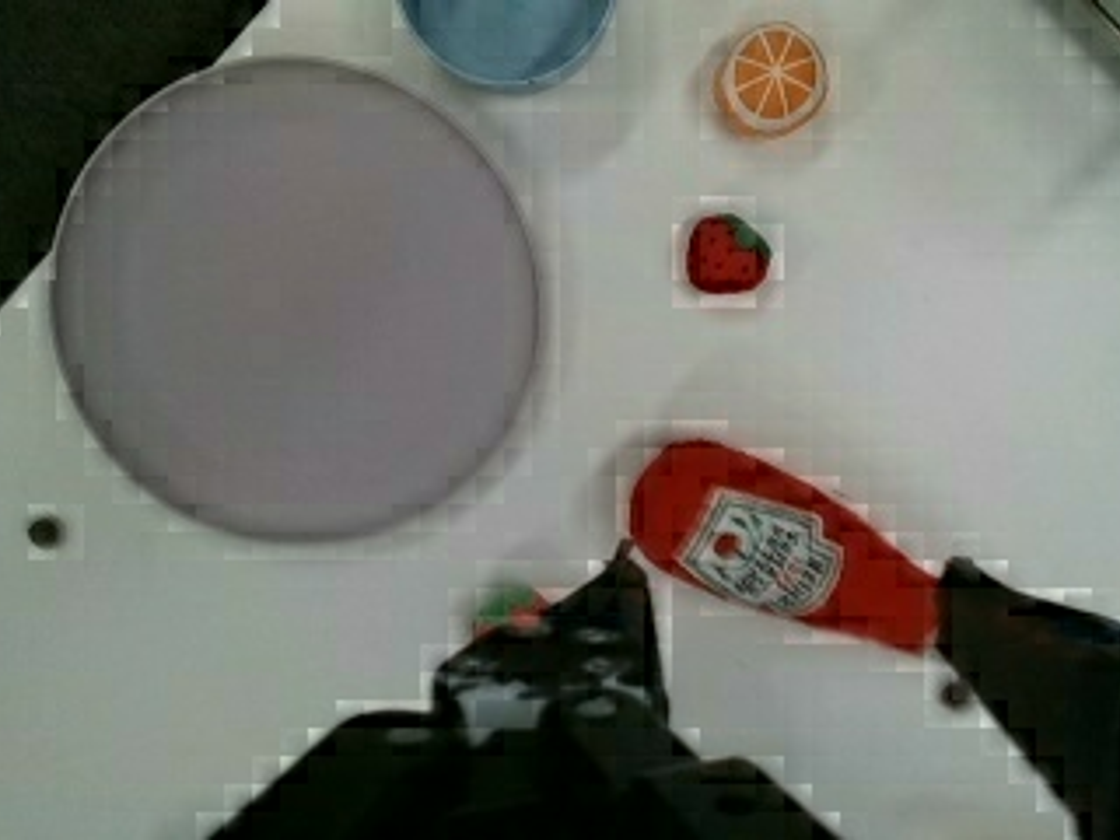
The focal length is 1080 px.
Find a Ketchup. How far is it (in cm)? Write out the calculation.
Pixel: (862, 593)
Opposite edges: (768, 610), (810, 484)
Size in pixels = √((810 − 768)² + (610 − 484)²) = 133 px
Physical size ≈ 6.9 cm
Distance = focal length × physical size ÷ size in pixels = 1080 × 6.9 ÷ 133 = 56.0 cm
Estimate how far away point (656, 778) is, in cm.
9.1
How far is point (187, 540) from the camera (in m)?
0.589
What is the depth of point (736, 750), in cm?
59.1
